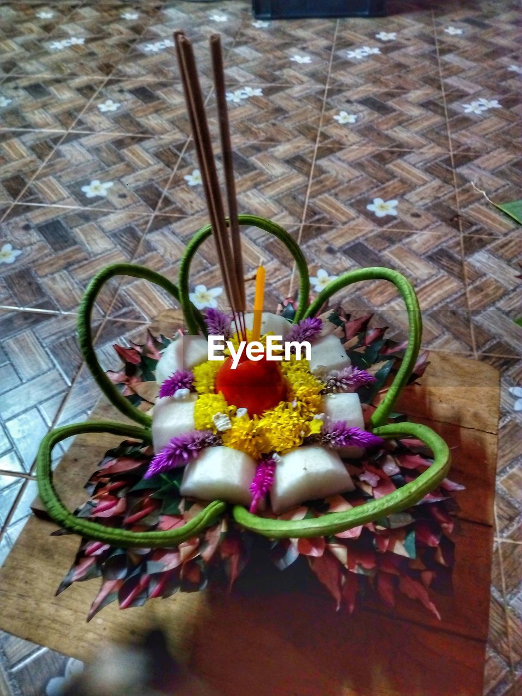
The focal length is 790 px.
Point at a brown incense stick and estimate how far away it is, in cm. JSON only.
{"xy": [229, 169], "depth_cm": 46.1}
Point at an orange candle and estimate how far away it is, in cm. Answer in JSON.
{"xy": [258, 303], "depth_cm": 53.6}
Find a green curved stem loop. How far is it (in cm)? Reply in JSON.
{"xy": [367, 508], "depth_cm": 46.4}
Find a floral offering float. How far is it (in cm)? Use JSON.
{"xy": [259, 429], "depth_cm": 54.8}
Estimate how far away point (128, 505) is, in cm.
54.8
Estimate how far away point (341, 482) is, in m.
0.537
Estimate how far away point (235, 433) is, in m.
0.546
